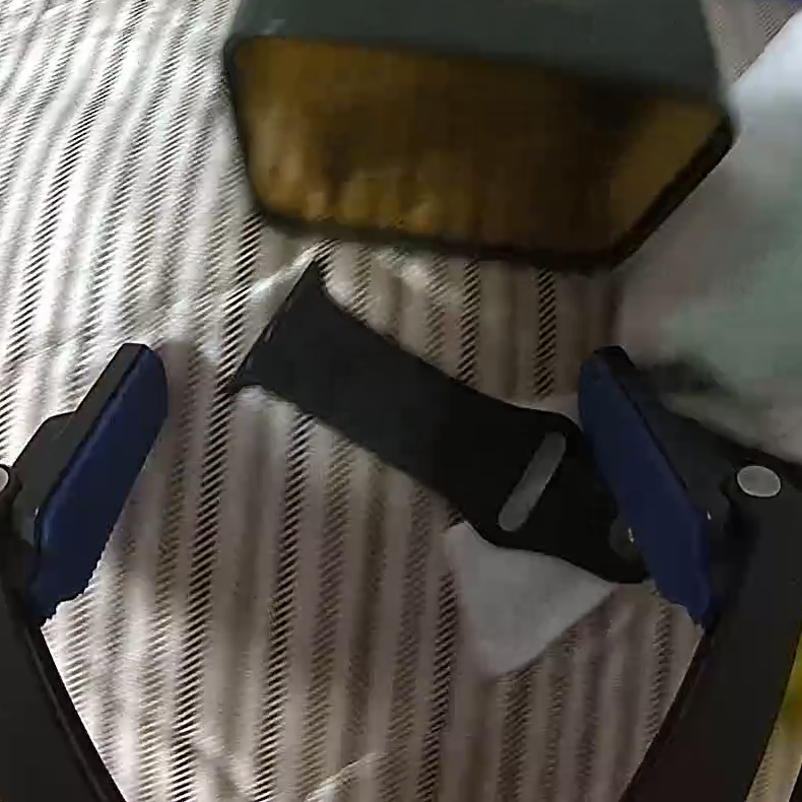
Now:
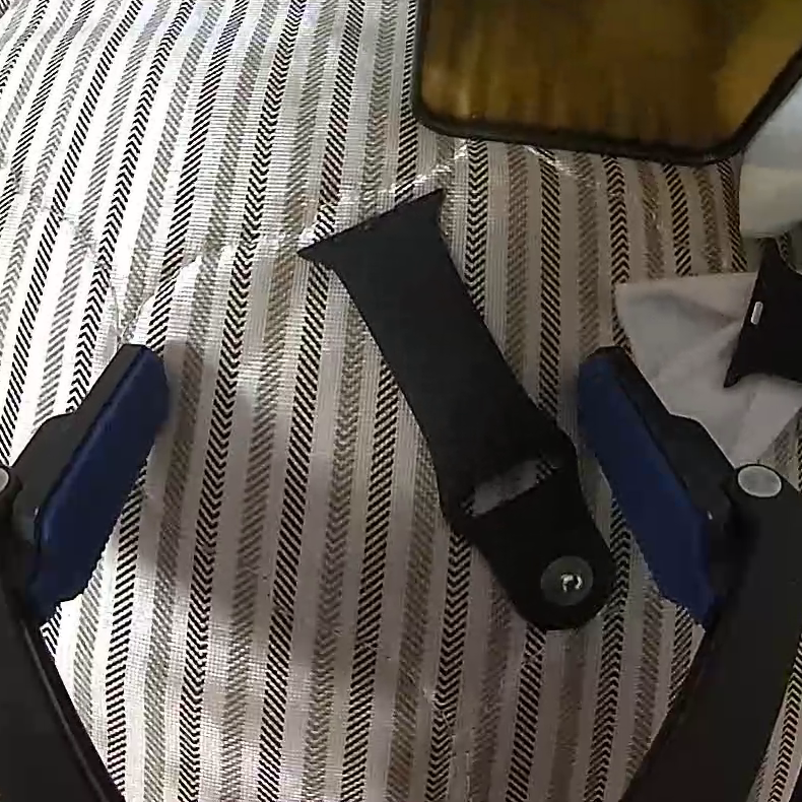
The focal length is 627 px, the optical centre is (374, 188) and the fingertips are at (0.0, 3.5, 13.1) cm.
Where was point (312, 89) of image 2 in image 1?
[161, 180]
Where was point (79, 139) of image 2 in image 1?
out of view
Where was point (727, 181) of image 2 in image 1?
[609, 297]
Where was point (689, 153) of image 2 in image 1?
[569, 262]
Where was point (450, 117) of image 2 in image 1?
[297, 218]
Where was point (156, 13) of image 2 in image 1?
[30, 84]
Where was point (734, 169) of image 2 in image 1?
[617, 285]
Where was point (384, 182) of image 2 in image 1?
[219, 287]
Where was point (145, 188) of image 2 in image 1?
out of view
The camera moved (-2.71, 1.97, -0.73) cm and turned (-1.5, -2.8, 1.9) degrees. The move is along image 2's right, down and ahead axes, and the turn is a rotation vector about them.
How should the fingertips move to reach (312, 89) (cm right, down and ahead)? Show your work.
Same point in image 1: (161, 180)
Lens distortion: small
Corrected for the turn = (161, 180) rotated by (1.5, 2.8, -1.9) degrees = (194, 170)
Shift in x = 194 - 312 = -118 px
Pixels from centre = 194 - 374 = -180 px
Depth = (focal length * move right - pixels from centre * move ahead) / shift = (627 * (-2.71) - (-180) * (-0.73)) / (-118) = (-1699.17 - 131.4) / (-118) = -1830.57 / (-118) = 15.5 cm
Right of the camera = (x - centre x) * depth / focal length = (312 - 374) * 15.5 / 627 = -1.5 cm
Down from the camera = (y - centre y) * depth / focal length = (89 - 188) * 15.5 / 627 = -2.4 cm
From the fingertips = (right, down, depth) - fingertips = (-1.5, -2.4, 15.5) - (0.0, 3.5, 13.1) = (-1.5, -5.9, 2.4) cm
Would closing now pinch that exact spot? no
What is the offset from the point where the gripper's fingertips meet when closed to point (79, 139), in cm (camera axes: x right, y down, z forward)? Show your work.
Same point in image 1: out of view, so can't triangulate
Estimated depth ~ 14.2 cm
Right of the camera ~ -7.3 cm
Down from the camera ~ -1.2 cm
From the fingertips = (right, down, depth) - fingertips = (-7.3, -1.2, 14.2) - (0.0, 3.5, 13.1) = (-7.3, -4.7, 1.1) cm
Would closing now pinch that exact spot? no
